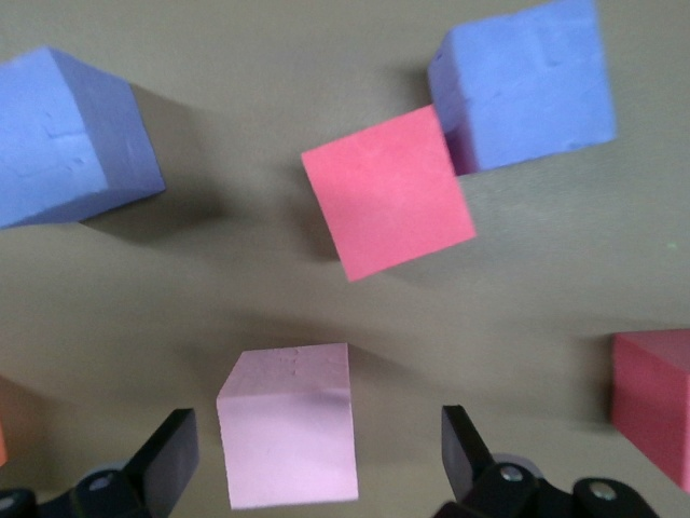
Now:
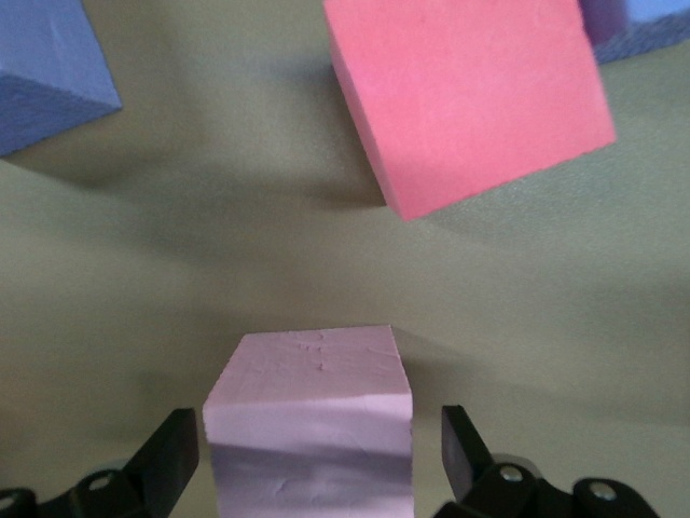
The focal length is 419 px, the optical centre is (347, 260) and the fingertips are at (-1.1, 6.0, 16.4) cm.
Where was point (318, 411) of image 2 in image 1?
[290, 400]
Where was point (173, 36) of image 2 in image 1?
[203, 143]
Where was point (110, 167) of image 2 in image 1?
[154, 229]
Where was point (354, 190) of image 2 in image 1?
[326, 249]
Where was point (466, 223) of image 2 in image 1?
[404, 273]
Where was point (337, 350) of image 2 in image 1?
[307, 361]
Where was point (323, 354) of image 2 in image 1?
[297, 364]
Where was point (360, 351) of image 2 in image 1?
[322, 361]
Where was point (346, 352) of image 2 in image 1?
[312, 362]
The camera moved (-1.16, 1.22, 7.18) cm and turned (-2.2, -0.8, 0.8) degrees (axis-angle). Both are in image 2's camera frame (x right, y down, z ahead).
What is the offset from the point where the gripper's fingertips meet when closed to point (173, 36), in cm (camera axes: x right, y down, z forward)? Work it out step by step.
In image 1: (203, 143)
Lens distortion: small
Without the rotation = (203, 143) rotated by (2.2, 0.8, -0.8) degrees = (206, 128)
Parallax in y = 128 − 36 = 92 px
Pixels from centre = 128 − 260 = -132 px
Depth = (focal length × move down − pixels from centre × move ahead) ÷ parallax = (419 × 1.22 − (-132) × 7.18) ÷ 92 = (511.18 − (-947.76)) ÷ 92 = 1458.94 ÷ 92 = 15.9 cm
Right of the camera = (x − centre x) × depth ÷ focal length = (173 − 347) × 15.9 ÷ 419 = -6.6 cm
Down from the camera = (y − centre y) × depth ÷ focal length = (36 − 260) × 15.9 ÷ 419 = -8.5 cm
From the fingertips = (right, down, depth) − fingertips = (-6.6, -8.5, 15.9) − (-1.1, 6.0, 16.4) = (-5.5, -14.5, -0.5) cm
If I closed now, would that point be between the fingertips? no
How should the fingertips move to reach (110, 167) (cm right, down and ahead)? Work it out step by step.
In image 1: (154, 229)
Lens distortion: small
Without the rotation = (154, 229) rotated by (2.2, 0.8, -0.8) degrees = (160, 216)
Parallax in x = 160 − 110 = 50 px
Pixels from centre = 160 − 347 = -187 px
Depth = (focal length × move right − pixels from centre × move ahead) ÷ parallax = (419 × (-1.16) − (-187) × 7.18) ÷ 50 = (-486.04 − (-1342.66)) ÷ 50 = 856.62 ÷ 50 = 17.1 cm
Right of the camera = (x − centre x) × depth ÷ focal length = (110 − 347) × 17.1 ÷ 419 = -9.7 cm
Down from the camera = (y − centre y) × depth ÷ focal length = (167 − 260) × 17.1 ÷ 419 = -3.8 cm
From the fingertips = (right, down, depth) − fingertips = (-9.7, -3.8, 17.1) − (-1.1, 6.0, 16.4) = (-8.6, -9.8, 0.7) cm
If I closed now, would that point be between the fingertips? no
